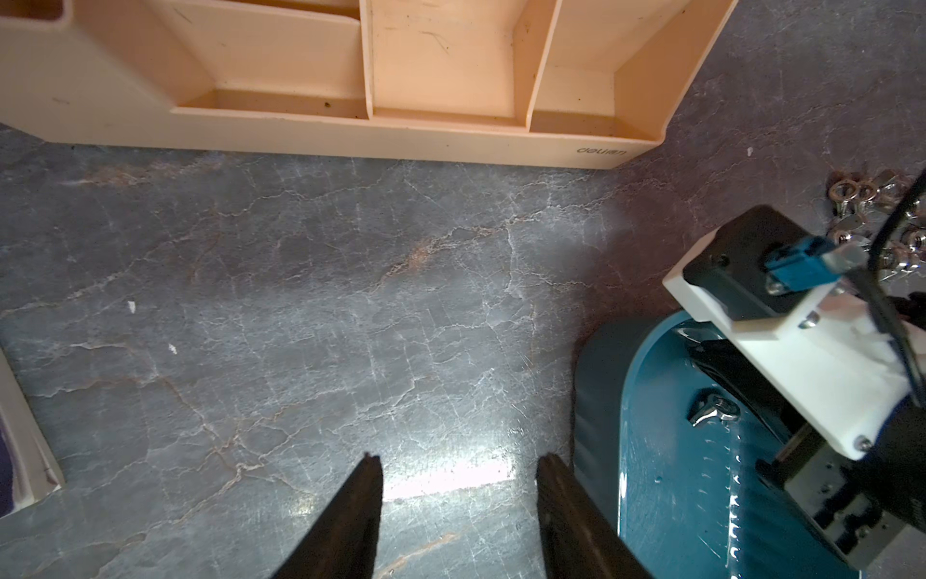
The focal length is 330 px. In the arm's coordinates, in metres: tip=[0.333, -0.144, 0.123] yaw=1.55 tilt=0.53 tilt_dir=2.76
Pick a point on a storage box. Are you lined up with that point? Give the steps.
Storage box: pixel (554, 83)
Going straight down, the gripper lands at: (423, 376)
Error right in the picture ≈ 0.085 m
Error up in the picture ≈ 0.179 m
Picture right, in the arm's axes = (cos(yaw), sin(yaw)) = (cos(1.55), sin(1.55)) = (0.021, 1.000)
Picture up, in the arm's axes = (-sin(yaw), cos(yaw)) = (-1.000, 0.021)
Move = error right × picture right + error up × picture up = 0.085 × (0.021, 1.000) + 0.179 × (-1.000, 0.021) = (-0.177, 0.089) m
Target = tip + move = (0.333, -0.144) + (-0.177, 0.089) = (0.156, -0.055) m
Length of the move = √((-0.177)² + 0.089²) = 0.198 m
Lined up (within 0.02 m)? 0.198 ≥ 0.02, so no
